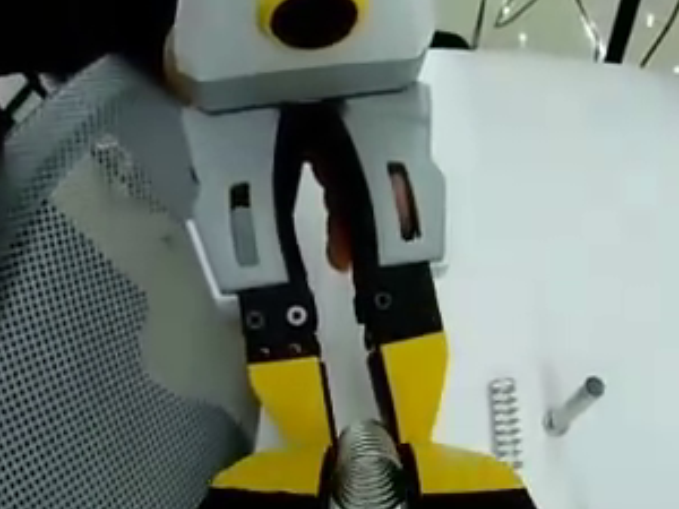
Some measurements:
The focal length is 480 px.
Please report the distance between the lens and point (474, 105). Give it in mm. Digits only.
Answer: 427
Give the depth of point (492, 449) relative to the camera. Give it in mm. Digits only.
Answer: 242
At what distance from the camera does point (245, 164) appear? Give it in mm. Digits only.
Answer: 144
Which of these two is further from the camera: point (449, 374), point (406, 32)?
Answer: point (449, 374)
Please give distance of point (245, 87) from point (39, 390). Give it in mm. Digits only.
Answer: 158
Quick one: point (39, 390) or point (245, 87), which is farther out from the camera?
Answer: point (39, 390)
